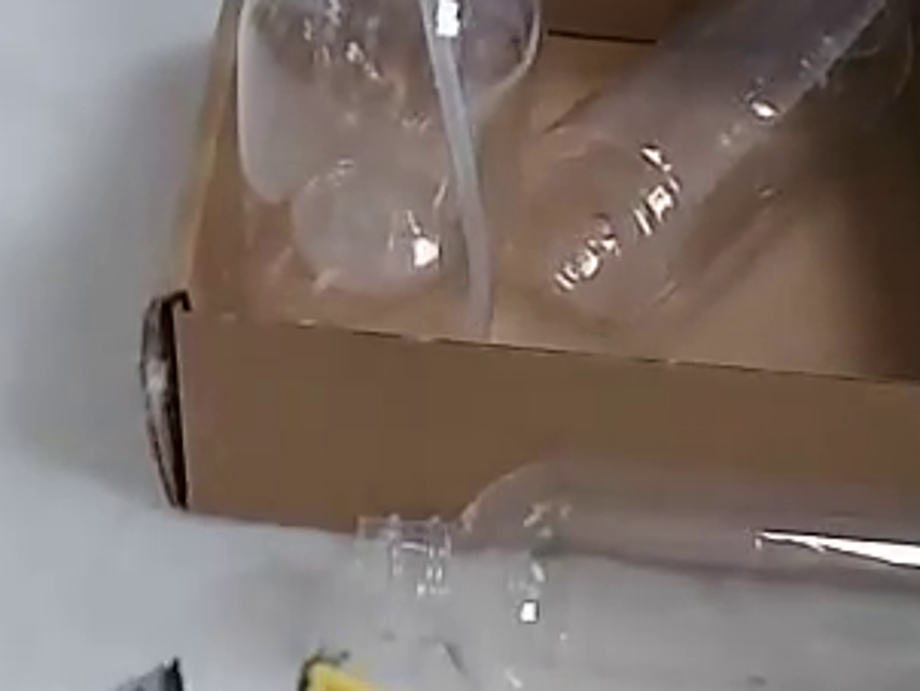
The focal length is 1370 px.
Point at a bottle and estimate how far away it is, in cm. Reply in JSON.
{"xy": [668, 171], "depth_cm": 31.5}
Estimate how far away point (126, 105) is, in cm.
35.3
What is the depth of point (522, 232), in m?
0.316
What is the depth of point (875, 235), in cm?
32.0
